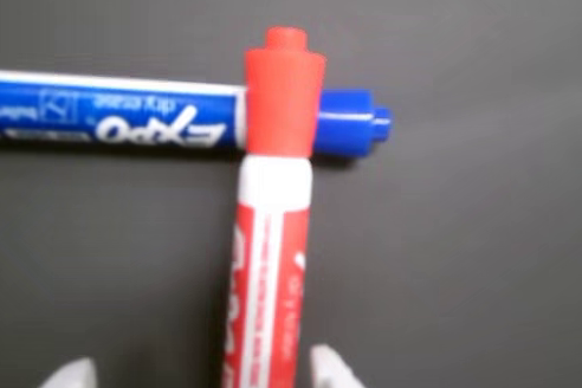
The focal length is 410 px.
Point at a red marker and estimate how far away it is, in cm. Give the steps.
Position in the image: (285, 73)
Endpoints: (234, 227), (305, 233)
Size in the image = √((305 − 234)² + (233 − 227)²) = 71 px
Physical size ≈ 1.6 cm
Distance from the camera = focal length × physical size ÷ size in the image = 410 × 1.6 ÷ 71 = 9.2 cm
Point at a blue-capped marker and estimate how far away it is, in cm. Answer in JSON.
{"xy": [17, 105], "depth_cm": 10.3}
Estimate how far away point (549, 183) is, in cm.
11.5
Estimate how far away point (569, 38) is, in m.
0.12
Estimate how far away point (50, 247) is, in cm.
11.9
